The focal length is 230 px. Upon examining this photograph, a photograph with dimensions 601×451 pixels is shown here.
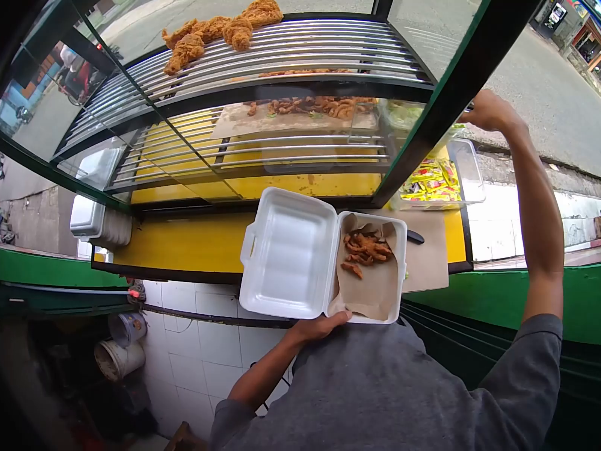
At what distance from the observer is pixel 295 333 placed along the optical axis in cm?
36.5

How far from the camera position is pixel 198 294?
1.34m

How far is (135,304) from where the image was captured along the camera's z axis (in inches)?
49.80

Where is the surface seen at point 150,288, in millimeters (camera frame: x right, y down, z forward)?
(-1092, 451, 1368)

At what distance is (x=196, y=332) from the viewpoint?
1.32 meters

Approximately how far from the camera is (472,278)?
560 millimetres

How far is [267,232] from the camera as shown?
1.180 ft

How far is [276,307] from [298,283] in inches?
2.17

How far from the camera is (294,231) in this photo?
383 mm

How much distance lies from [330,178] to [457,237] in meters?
0.34

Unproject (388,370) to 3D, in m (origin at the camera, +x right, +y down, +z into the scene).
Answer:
(0.105, 0.181, 0.231)

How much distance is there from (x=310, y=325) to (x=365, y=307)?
0.323 feet

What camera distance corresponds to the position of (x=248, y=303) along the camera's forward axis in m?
0.32

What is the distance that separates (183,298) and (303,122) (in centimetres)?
140.0

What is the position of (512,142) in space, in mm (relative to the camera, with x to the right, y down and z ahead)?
(287, -115, 198)

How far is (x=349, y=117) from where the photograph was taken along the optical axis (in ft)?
1.45
